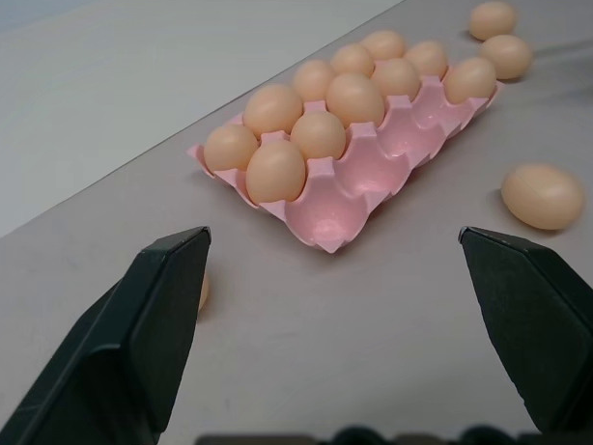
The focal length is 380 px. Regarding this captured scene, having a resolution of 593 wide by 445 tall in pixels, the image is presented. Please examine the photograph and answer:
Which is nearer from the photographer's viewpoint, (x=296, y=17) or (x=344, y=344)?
(x=344, y=344)

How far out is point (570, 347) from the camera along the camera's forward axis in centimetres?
6.4

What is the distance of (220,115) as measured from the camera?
0.348 m

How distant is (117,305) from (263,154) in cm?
18.4

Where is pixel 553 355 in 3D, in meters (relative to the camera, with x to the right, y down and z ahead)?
(0.047, 0.024, 0.068)

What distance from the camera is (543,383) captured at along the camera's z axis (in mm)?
70

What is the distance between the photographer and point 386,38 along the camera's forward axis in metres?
0.335

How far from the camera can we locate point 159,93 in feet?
1.257

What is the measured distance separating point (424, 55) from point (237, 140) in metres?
0.181

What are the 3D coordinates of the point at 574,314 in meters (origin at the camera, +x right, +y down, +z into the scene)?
(0.047, 0.016, 0.063)

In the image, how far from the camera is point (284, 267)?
0.756 ft

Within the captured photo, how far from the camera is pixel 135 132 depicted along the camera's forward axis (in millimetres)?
338

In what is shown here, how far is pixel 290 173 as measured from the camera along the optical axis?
23.6 centimetres

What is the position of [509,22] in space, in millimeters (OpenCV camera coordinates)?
(221, -208, 387)

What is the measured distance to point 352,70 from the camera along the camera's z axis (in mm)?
313

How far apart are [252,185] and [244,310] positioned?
0.252ft

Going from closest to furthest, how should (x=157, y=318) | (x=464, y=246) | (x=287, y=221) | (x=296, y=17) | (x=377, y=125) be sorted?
1. (x=157, y=318)
2. (x=464, y=246)
3. (x=287, y=221)
4. (x=377, y=125)
5. (x=296, y=17)

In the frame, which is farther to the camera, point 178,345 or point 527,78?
point 527,78

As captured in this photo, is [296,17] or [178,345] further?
[296,17]

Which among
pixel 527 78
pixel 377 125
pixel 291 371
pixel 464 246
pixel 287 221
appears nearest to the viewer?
pixel 464 246

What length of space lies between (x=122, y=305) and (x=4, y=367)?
0.631 ft

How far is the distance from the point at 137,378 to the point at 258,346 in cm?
14.1

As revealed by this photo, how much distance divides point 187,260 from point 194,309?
13 millimetres
